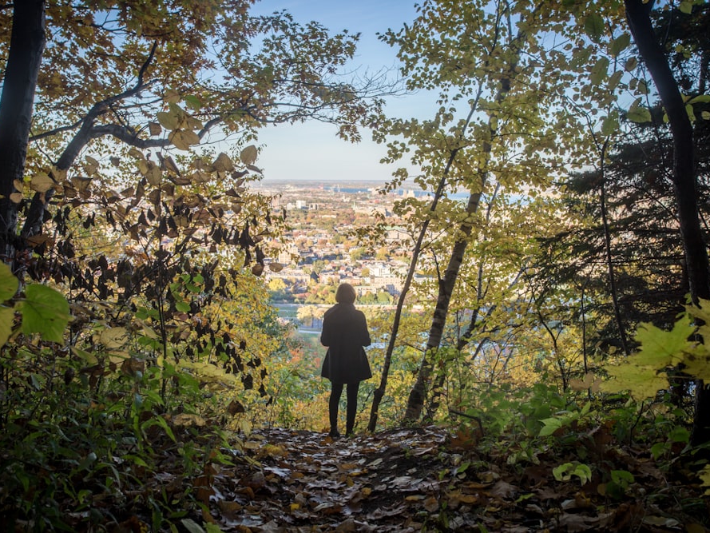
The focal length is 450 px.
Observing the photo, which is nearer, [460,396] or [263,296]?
[460,396]

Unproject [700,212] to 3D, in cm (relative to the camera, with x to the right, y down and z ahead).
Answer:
(180, -28, 234)

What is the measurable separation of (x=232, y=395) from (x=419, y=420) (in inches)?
106

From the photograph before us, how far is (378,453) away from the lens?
161 inches

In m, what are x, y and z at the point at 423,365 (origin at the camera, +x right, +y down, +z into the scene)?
(1.00, 1.44, 6.46)

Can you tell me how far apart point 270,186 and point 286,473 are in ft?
35.4

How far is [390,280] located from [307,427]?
20.3ft

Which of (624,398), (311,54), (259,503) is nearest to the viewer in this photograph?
(259,503)

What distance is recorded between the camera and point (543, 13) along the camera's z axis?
5.17 m

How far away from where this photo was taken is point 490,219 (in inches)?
388

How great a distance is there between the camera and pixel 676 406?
2.79 meters

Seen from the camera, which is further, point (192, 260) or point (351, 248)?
point (351, 248)

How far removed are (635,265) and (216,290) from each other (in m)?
6.56

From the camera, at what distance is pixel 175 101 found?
216cm

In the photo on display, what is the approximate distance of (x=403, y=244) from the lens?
754 cm

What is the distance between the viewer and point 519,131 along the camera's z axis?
6108 mm

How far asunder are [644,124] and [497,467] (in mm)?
6283

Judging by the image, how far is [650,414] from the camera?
3.00 meters

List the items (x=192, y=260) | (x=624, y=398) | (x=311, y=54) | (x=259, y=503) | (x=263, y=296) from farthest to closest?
(x=263, y=296) → (x=311, y=54) → (x=192, y=260) → (x=624, y=398) → (x=259, y=503)

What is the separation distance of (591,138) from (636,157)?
2.45 m

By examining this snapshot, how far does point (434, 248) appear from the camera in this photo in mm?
7270

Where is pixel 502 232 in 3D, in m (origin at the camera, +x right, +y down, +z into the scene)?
(2.38, -0.55, 7.17)

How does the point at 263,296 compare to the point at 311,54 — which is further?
the point at 263,296
